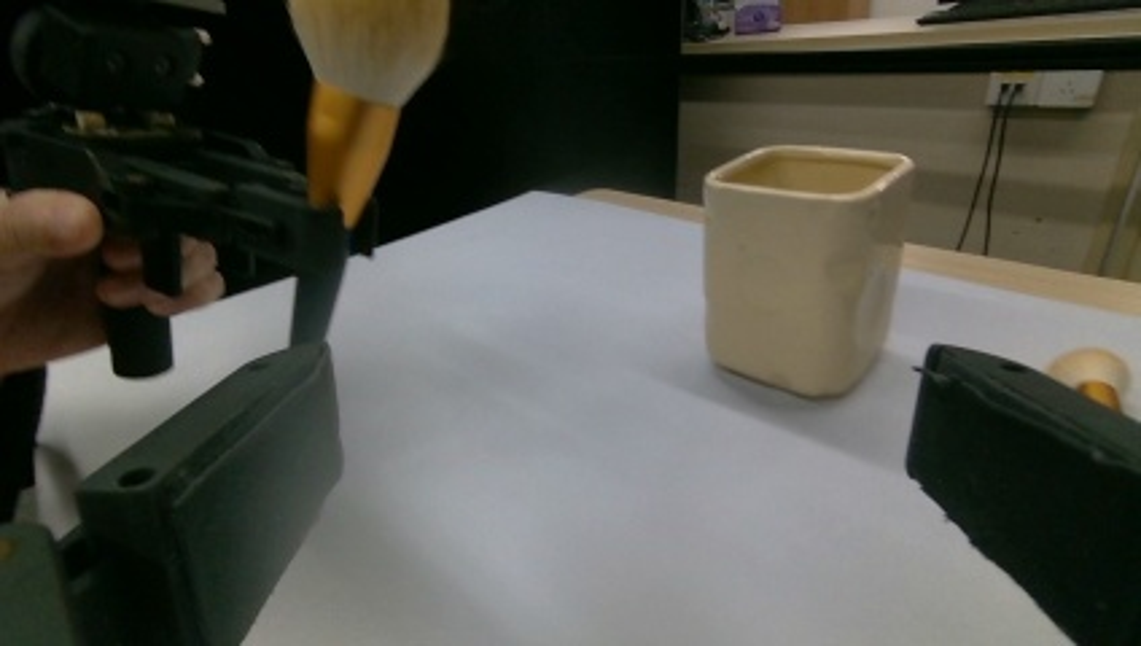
The nearer to the camera, of the held brush and the cup, is the held brush.
The physical width of the cup comes out to 0.10 meters.
Lengthwise, the cup comes in at around 0.13 meters.
Going straight from the cup @ (805,265) to the held brush @ (353,95) covers 0.20 meters.
